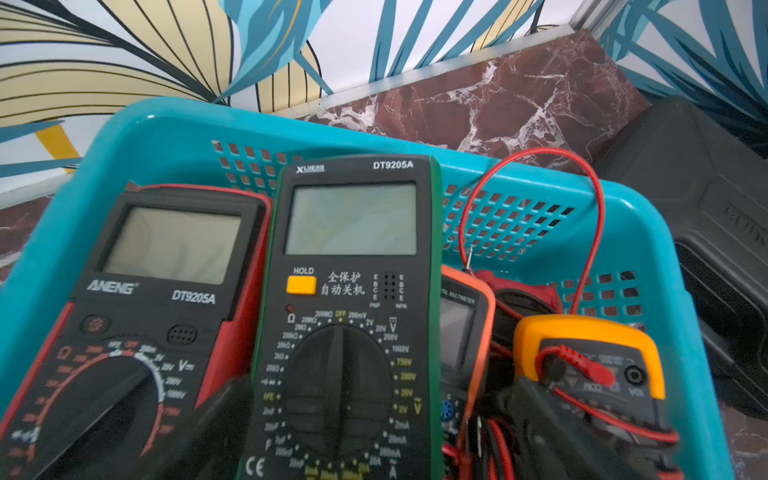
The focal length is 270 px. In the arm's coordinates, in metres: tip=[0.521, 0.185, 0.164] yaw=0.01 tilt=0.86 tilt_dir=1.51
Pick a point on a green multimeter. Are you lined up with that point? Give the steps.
Green multimeter: at (345, 369)
Spot straight below the gripper: (378, 389)
Offset right in the picture ≈ -0.013 m
Offset up in the picture ≈ 0.006 m
Picture right, in the arm's axes = (cos(yaw), sin(yaw)) = (cos(0.01), sin(0.01)) = (1.000, 0.010)
Picture up, in the arm's axes = (-sin(yaw), cos(yaw)) = (-0.010, 1.000)
Move = offset right · picture right + offset up · picture up = -0.013 · (1.000, 0.010) + 0.006 · (-0.010, 1.000) = (-0.013, 0.006) m
Target = tip + move = (0.521, 0.185) + (-0.013, 0.006) = (0.508, 0.191) m
Distance to move = √((-0.013)² + 0.006²) = 0.014 m
Lined up (within 0.02 m)? 0.014 < 0.02, so yes
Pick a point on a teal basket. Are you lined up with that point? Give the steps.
Teal basket: at (172, 141)
Spot straight below the gripper: (378, 389)
Offset right in the picture ≈ -0.130 m
Offset up in the picture ≈ 0.127 m
Picture right, in the arm's axes = (cos(yaw), sin(yaw)) = (cos(0.01), sin(0.01)) = (1.000, 0.010)
Picture up, in the arm's axes = (-sin(yaw), cos(yaw)) = (-0.010, 1.000)
Move = offset right · picture right + offset up · picture up = -0.130 · (1.000, 0.010) + 0.127 · (-0.010, 1.000) = (-0.131, 0.126) m
Target = tip + move = (0.521, 0.185) + (-0.131, 0.126) = (0.390, 0.311) m
Distance to move = √((-0.131)² + 0.126²) = 0.182 m
Lined up (within 0.02 m)? 0.182 ≥ 0.02, so no
